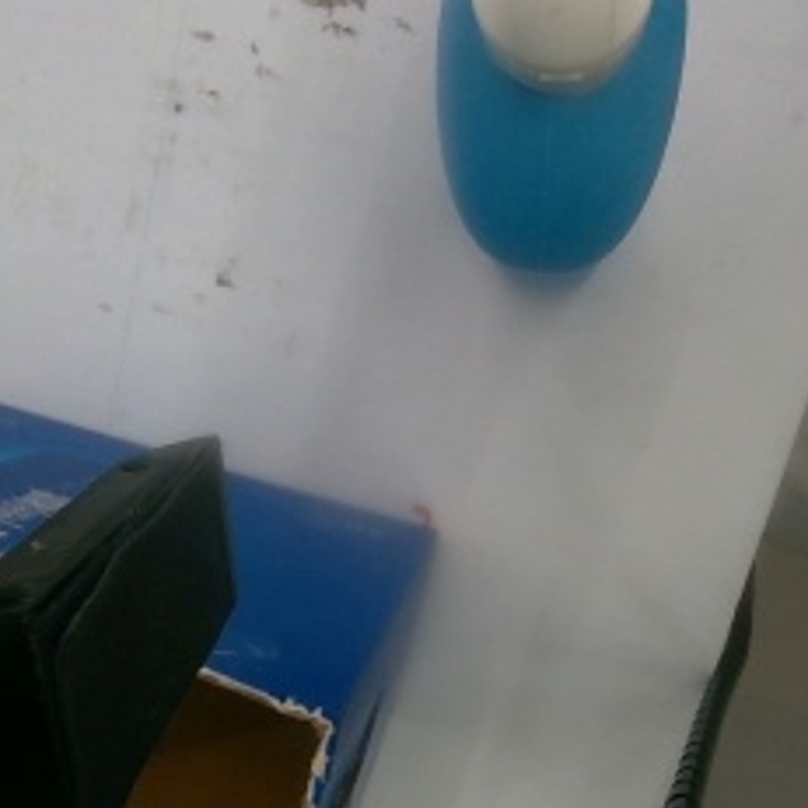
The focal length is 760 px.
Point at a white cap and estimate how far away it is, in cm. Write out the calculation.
Position in the image: (561, 43)
Edge pixels: (487, 45), (634, 45)
Apparent span = 634 − 487 = 147 px
True span ≈ 2.6 cm
Distance = focal length × true span ÷ apparent span = 760 × 2.6 ÷ 147 = 13.4 cm
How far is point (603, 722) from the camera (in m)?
0.35
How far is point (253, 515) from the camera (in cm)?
29.9
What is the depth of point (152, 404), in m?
0.34
